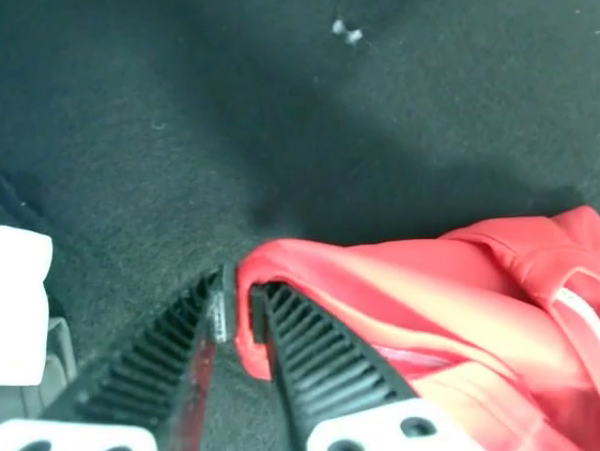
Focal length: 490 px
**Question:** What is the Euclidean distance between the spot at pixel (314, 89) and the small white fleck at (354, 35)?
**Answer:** About 28 millimetres, straight-line.

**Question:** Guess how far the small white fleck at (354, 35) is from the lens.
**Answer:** Somewhere near 210 millimetres.

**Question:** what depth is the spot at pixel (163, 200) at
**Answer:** I'd estimate 212 millimetres.

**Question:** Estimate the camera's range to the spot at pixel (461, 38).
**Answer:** Looks like 210 millimetres.

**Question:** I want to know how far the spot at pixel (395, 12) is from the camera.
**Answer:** The camera is 209 millimetres from the spot at pixel (395, 12).

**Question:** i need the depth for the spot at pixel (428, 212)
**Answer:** I'd say 213 millimetres.

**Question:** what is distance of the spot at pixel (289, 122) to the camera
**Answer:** It's 212 millimetres away.

